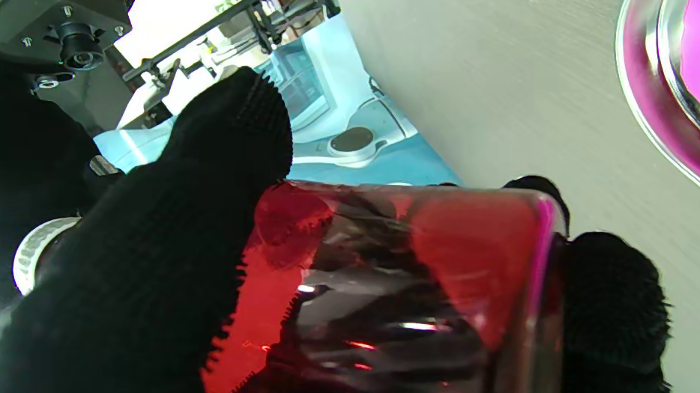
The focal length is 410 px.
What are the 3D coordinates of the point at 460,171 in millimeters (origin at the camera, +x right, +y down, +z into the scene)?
(178, -41, 674)

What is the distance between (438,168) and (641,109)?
1.780 feet

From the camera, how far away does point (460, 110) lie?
0.528 metres

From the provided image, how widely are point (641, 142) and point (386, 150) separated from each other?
1.922 ft

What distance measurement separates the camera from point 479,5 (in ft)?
1.158

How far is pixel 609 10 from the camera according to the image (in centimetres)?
22.7

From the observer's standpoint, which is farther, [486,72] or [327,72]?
[327,72]

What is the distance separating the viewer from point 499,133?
44.6 centimetres

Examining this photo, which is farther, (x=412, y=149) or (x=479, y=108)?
(x=412, y=149)

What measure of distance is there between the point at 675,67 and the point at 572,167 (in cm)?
15.1

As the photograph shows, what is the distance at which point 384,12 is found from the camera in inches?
24.89

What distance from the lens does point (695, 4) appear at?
178mm

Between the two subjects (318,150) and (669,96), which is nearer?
(669,96)

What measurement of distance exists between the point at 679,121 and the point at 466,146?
37.2cm

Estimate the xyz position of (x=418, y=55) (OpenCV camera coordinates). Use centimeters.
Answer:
(9.5, -19.5, 57.8)

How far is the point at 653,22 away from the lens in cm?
19.7

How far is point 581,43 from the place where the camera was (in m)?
0.259
